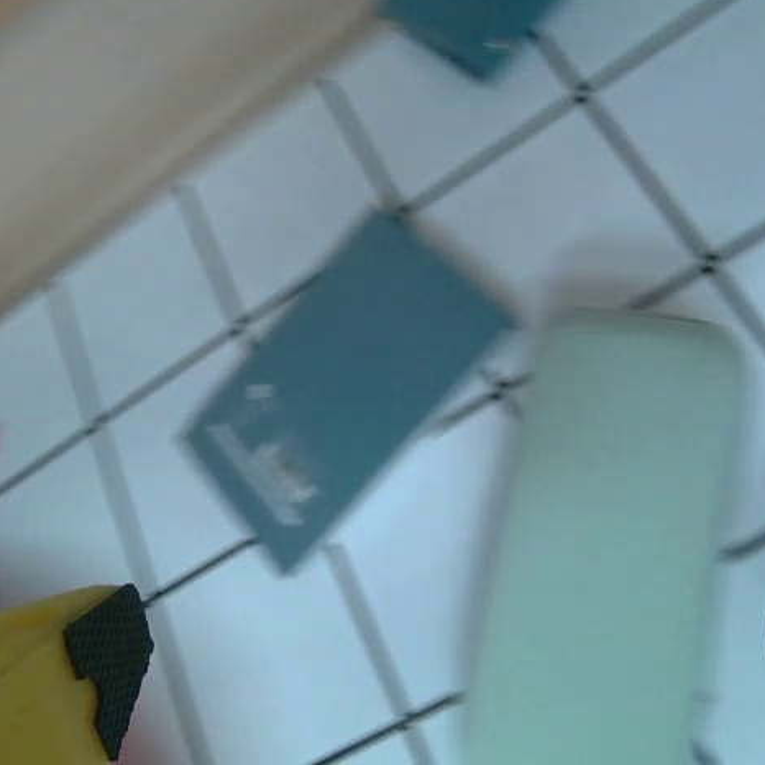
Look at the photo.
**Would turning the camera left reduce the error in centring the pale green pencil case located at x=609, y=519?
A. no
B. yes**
A. no

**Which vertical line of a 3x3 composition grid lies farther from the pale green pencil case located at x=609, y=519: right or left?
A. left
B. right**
A. left

